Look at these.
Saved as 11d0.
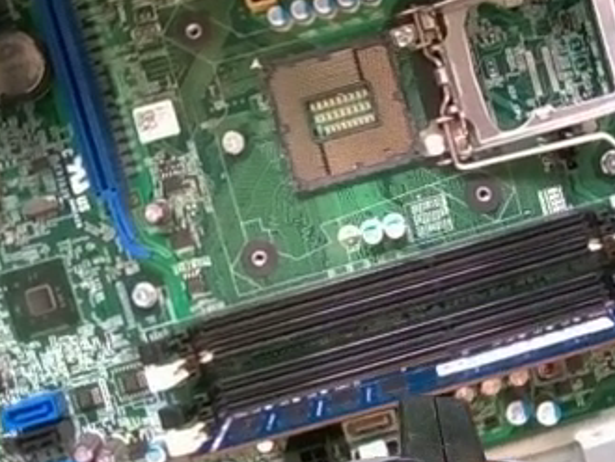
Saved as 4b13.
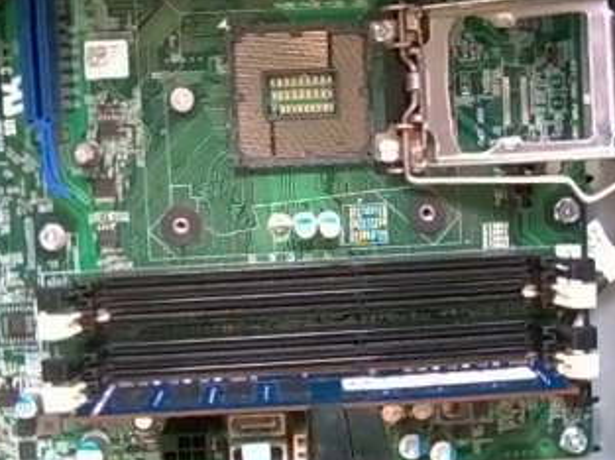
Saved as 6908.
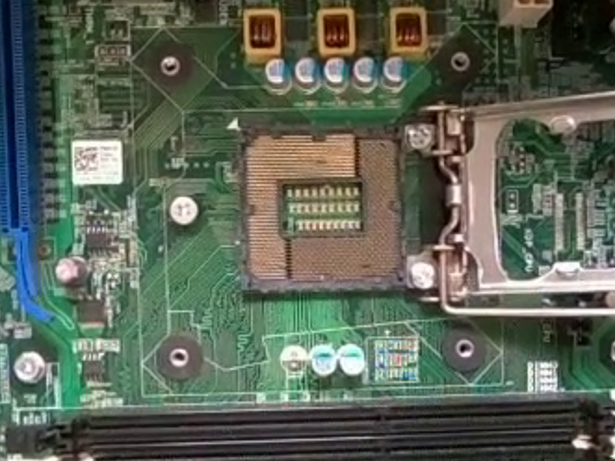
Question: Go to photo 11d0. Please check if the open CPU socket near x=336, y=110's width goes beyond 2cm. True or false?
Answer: True.

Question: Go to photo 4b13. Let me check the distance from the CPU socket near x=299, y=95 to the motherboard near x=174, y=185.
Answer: I get 4.7cm.

